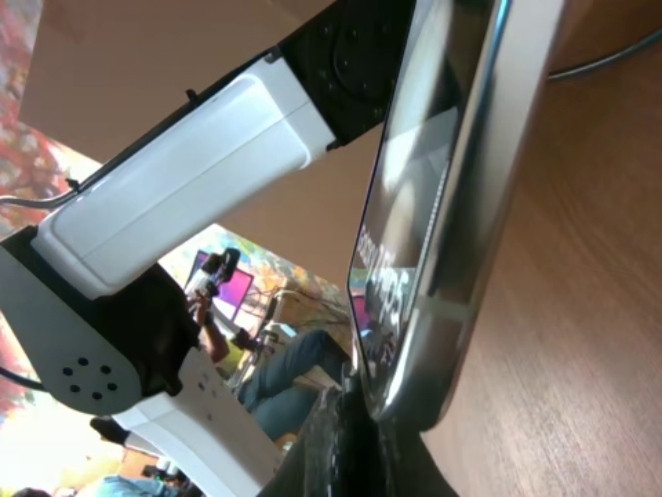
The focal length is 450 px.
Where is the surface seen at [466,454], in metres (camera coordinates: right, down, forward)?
(0.144, 0.218, 0.462)

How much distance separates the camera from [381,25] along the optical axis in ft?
0.686

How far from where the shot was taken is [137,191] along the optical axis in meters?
0.260

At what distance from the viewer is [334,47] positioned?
0.215 meters

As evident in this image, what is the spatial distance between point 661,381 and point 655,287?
3.05 inches

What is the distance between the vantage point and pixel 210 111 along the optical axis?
0.238 meters

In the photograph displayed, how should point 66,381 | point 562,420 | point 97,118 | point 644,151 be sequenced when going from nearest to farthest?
point 66,381
point 562,420
point 644,151
point 97,118

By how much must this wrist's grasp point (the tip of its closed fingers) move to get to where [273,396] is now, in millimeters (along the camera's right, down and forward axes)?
(-200, 475, 1464)

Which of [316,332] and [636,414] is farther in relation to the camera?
[316,332]

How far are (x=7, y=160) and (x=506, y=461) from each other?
286.7cm

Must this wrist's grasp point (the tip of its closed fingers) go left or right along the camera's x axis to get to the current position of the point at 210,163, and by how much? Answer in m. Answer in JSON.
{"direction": "left", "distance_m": 0.073}

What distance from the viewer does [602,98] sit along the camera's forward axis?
0.517 metres

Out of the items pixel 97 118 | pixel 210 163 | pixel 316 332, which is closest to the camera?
pixel 210 163

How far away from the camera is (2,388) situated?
2.643 meters

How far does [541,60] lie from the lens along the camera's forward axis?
0.043m

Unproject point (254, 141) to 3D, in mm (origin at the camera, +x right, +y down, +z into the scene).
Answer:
(-40, -57, 242)

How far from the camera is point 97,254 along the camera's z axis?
0.915 feet

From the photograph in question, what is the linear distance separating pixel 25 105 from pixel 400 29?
810 millimetres

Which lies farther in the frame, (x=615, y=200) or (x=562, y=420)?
(x=615, y=200)

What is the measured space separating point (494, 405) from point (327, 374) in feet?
3.895

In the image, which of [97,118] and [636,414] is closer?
[636,414]

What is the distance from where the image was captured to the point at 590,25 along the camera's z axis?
620mm

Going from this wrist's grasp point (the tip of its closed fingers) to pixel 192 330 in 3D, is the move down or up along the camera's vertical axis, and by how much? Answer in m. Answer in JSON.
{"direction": "down", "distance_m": 0.032}

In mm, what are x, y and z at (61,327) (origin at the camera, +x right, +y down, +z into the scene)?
(-162, 48, 284)

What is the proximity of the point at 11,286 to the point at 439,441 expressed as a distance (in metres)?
0.448

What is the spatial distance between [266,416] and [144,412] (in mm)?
1229

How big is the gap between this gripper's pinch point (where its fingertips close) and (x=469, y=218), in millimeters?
61
